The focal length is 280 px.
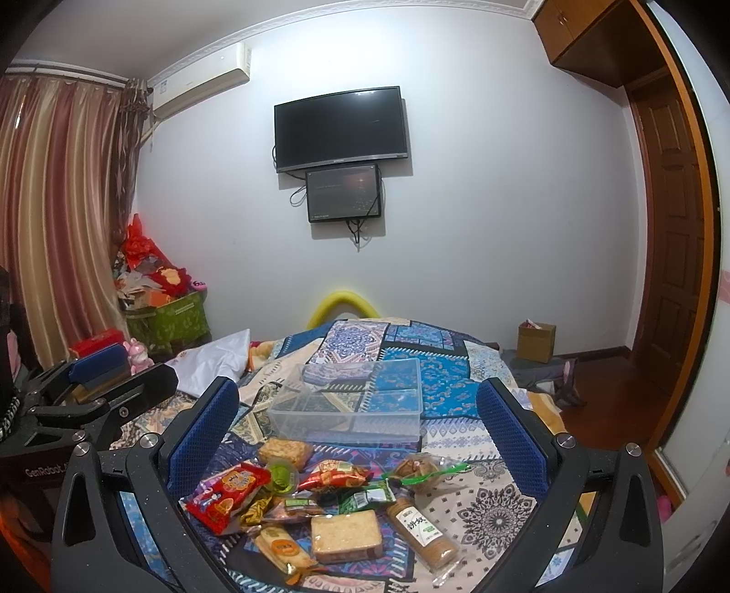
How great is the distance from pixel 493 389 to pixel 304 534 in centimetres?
31.7

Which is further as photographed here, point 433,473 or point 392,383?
point 392,383

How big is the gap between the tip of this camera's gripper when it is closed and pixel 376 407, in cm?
42.0

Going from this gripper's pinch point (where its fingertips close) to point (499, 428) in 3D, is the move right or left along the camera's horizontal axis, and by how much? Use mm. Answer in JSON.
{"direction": "right", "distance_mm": 51}

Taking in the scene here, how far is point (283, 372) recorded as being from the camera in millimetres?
659

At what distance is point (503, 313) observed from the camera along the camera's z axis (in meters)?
1.51

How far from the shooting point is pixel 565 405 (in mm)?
1114

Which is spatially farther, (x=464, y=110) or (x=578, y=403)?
(x=464, y=110)

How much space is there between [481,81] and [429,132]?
0.52 metres

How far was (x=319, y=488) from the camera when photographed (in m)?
0.29

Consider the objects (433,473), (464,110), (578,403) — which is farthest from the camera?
(464,110)

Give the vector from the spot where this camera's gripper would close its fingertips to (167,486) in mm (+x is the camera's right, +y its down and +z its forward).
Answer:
(-54, 14, -77)

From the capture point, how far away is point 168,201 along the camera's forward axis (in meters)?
1.63

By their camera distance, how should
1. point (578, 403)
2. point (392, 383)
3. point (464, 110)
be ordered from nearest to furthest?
point (392, 383) → point (578, 403) → point (464, 110)

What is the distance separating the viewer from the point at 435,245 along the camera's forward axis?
4.821 feet

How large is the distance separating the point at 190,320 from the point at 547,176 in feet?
7.76

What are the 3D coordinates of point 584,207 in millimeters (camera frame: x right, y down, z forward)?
(1392, -583, 1234)

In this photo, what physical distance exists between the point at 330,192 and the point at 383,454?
130.0 centimetres

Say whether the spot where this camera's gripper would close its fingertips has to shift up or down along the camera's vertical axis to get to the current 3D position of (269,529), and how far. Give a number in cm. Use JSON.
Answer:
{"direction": "down", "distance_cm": 22.8}

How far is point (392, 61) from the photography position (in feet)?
3.91

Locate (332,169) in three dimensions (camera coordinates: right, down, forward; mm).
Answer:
(-125, -697, 1361)

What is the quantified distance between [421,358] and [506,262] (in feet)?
3.53

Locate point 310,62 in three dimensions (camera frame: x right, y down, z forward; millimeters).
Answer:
(-282, -1480, 1255)

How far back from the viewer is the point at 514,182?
1293 millimetres

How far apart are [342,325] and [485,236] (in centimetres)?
102.7

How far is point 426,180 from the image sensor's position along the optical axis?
1.38 m
